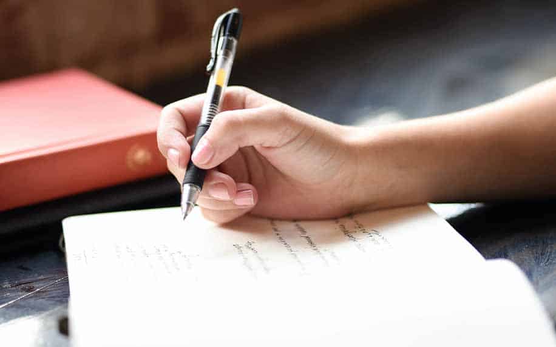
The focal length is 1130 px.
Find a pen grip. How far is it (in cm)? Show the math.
Pixel: (191, 167)
Edge pixels: (192, 184), (200, 124)
Size in pixels = √((200 - 192)² + (184 - 124)²) = 61 px
True size ≈ 3.7 cm
Distance = focal length × true size / size in pixels = 1130 × 3.7 / 61 = 68.5 cm
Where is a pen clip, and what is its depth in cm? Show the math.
Pixel: (216, 38)
Edge pixels: (207, 73), (230, 10)
Size in pixels = √((230 - 207)² + (73 - 10)²) = 67 px
True size ≈ 4.5 cm
Distance = focal length × true size / size in pixels = 1130 × 4.5 / 67 = 75.9 cm
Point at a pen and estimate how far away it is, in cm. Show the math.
Pixel: (213, 96)
Edge pixels: (183, 218), (233, 8)
Size in pixels = √((233 - 183)² + (218 - 8)²) = 216 px
True size ≈ 14.2 cm
Distance = focal length × true size / size in pixels = 1130 × 14.2 / 216 = 74.3 cm
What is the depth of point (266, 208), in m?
0.742
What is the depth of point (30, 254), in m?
0.723
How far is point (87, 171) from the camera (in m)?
0.759
